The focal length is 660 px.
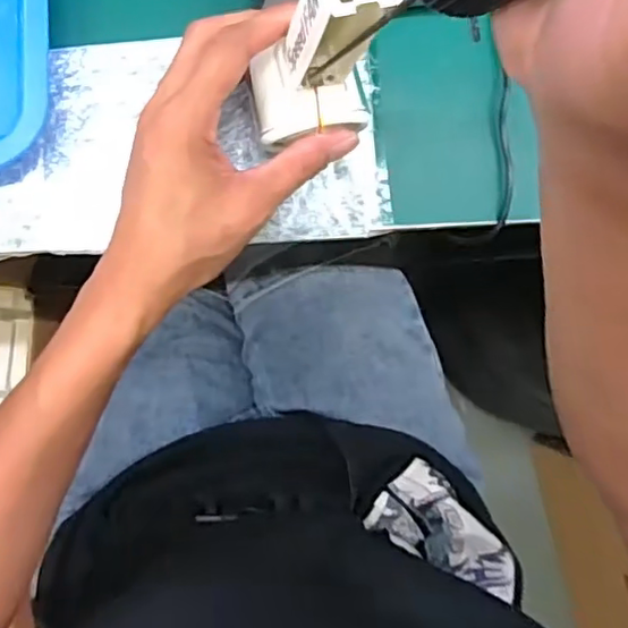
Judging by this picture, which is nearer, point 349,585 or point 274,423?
point 349,585

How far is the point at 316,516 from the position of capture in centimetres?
46.0

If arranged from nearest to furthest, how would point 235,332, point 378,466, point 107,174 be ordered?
1. point 107,174
2. point 378,466
3. point 235,332

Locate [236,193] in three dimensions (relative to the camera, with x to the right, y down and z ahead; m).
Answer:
(-0.038, -0.058, 0.307)

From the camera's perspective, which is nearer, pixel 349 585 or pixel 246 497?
pixel 349 585

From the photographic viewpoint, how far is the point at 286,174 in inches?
12.55

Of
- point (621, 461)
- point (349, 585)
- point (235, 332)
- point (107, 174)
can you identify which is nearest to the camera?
point (621, 461)

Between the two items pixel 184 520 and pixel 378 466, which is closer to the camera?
pixel 184 520

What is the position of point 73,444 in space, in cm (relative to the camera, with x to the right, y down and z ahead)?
(-12.8, 6.7, 34.8)

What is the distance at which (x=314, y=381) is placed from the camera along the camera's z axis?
50.7 cm

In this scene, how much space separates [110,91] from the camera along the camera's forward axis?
0.348 meters

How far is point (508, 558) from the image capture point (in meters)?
0.525

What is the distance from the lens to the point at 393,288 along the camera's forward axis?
0.523 m

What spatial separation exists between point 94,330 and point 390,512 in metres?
0.264

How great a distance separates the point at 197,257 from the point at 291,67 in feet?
0.343

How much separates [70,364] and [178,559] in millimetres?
155

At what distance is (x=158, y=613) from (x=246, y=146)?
247mm

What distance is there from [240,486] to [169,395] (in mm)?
80

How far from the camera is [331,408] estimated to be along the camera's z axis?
51.0 cm

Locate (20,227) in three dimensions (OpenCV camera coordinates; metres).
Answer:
(-0.164, -0.047, 0.342)

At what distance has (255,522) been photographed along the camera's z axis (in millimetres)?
448

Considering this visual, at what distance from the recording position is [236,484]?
47.8 centimetres

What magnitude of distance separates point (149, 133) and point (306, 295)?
217mm
